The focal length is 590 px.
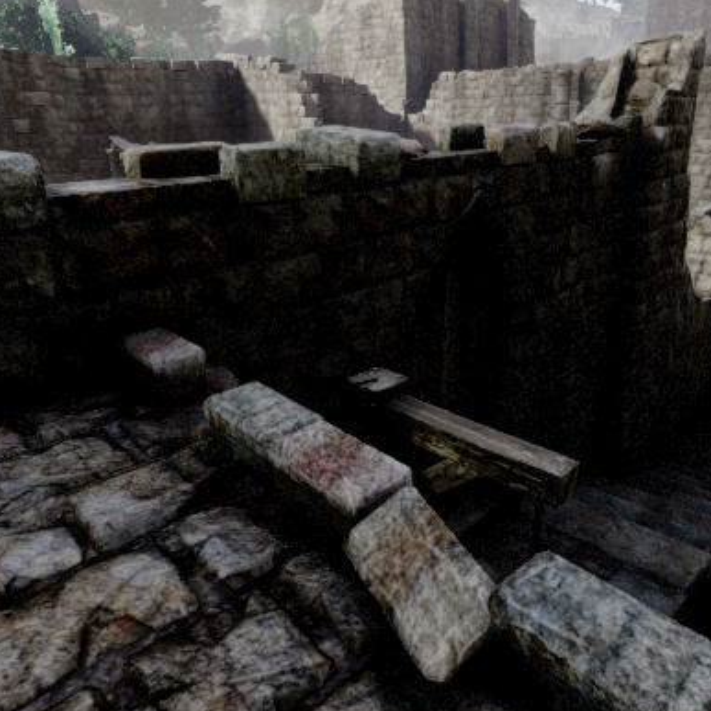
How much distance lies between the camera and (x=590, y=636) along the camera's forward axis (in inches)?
53.9

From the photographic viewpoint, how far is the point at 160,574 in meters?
2.11

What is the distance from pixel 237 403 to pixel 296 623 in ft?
3.58

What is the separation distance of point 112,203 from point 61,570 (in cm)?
205

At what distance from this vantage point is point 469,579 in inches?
63.3

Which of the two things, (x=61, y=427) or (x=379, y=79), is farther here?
(x=379, y=79)

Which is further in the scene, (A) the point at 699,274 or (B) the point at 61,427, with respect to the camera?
(A) the point at 699,274

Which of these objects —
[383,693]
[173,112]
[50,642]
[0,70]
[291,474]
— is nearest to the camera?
[383,693]

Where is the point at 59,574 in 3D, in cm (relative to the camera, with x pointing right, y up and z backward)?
(-99, -74, -216)

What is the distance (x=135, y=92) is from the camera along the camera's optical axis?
22.3 metres

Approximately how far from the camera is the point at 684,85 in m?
7.64

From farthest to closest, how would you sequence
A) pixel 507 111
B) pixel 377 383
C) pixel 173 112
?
pixel 507 111, pixel 173 112, pixel 377 383

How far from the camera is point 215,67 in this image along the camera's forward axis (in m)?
24.0

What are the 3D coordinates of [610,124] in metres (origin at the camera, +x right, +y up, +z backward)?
(3.33, 3.01, -7.23)

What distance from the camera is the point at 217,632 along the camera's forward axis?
1849mm

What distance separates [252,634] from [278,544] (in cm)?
40

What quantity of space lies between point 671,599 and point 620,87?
7.21 metres

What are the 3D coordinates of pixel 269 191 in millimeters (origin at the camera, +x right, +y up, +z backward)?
(-544, 1081, -3965)

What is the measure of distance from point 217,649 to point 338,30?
36.1 meters

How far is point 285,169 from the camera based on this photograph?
13.1ft

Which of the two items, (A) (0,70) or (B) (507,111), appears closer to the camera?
(A) (0,70)

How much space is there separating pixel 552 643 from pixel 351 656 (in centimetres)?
61

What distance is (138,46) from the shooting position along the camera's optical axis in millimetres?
80882
